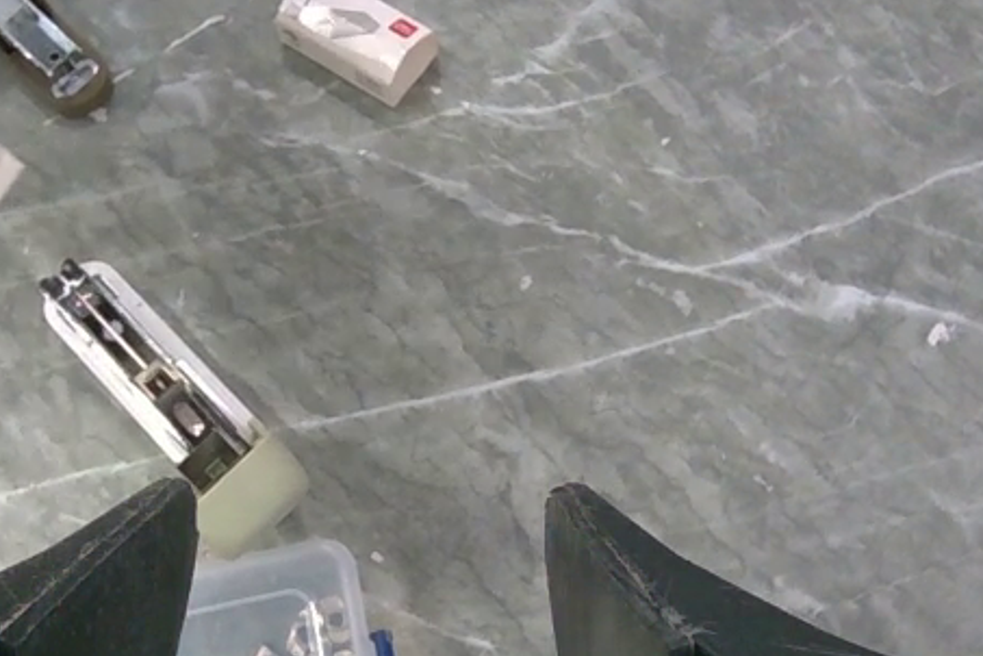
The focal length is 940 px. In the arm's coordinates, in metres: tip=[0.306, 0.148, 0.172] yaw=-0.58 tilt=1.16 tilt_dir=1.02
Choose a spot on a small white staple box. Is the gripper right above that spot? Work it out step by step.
Small white staple box: pixel (339, 22)
Where the gripper would land: (425, 590)
Offset right in the picture: about -0.029 m
Offset up in the picture: about 0.200 m
Picture right, in the arm's axes = (cos(yaw), sin(yaw)) = (cos(-0.58), sin(-0.58)) = (0.836, -0.548)
Picture up, in the arm's axes = (-sin(yaw), cos(yaw)) = (0.548, 0.836)
Move = offset right * picture right + offset up * picture up = -0.029 * (0.836, -0.548) + 0.200 * (0.548, 0.836) = (0.085, 0.183) m
Target = tip + move = (0.306, 0.148) + (0.085, 0.183) = (0.391, 0.331) m
Distance to move = sqrt(0.085^2 + 0.183^2) = 0.202 m
Lined up (within 0.02 m)? 0.202 >= 0.02, so no
